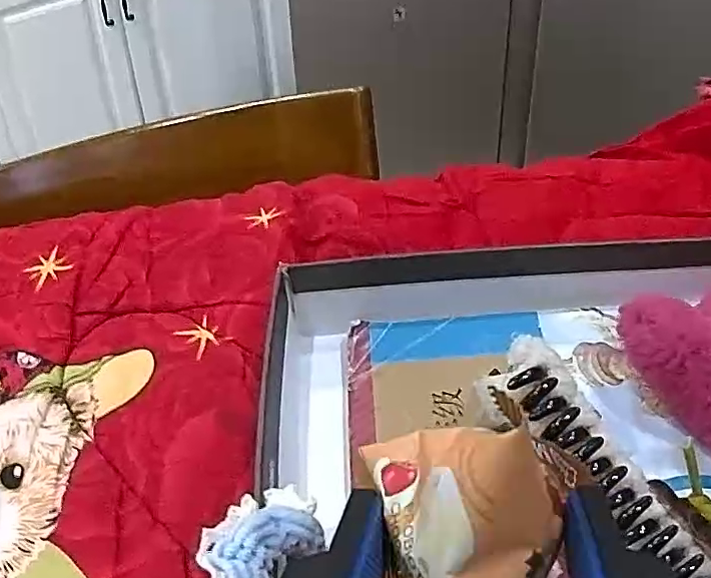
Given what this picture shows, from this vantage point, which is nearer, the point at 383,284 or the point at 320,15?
the point at 383,284

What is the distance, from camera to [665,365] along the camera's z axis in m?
0.194

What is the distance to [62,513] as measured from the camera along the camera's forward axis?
21.2 cm

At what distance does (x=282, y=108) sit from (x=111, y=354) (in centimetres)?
22.6

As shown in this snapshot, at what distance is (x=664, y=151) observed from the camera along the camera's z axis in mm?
365

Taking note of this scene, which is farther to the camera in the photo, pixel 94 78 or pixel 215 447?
pixel 94 78

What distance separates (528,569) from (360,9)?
1.072m

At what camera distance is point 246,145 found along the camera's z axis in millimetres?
440

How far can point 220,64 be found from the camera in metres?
1.490

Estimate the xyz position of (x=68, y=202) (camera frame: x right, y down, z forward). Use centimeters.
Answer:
(-22.8, -7.0, 44.6)

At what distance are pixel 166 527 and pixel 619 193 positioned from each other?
0.294m

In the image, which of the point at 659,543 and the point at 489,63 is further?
the point at 489,63

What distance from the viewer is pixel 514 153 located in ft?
3.979

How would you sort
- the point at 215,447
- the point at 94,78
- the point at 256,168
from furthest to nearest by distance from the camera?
1. the point at 94,78
2. the point at 256,168
3. the point at 215,447

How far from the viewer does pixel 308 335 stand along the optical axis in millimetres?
256

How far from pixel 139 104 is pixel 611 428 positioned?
1608 millimetres

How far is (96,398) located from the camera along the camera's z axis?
0.842 ft

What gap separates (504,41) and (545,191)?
0.827 metres

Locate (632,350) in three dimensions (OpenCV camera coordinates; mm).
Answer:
(99, 21, 205)

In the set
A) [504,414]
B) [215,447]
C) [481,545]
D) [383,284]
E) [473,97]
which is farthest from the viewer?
[473,97]

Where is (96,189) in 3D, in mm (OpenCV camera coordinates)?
(-204, -79, 448)

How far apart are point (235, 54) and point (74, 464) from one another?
4.664 feet

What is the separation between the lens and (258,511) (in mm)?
152
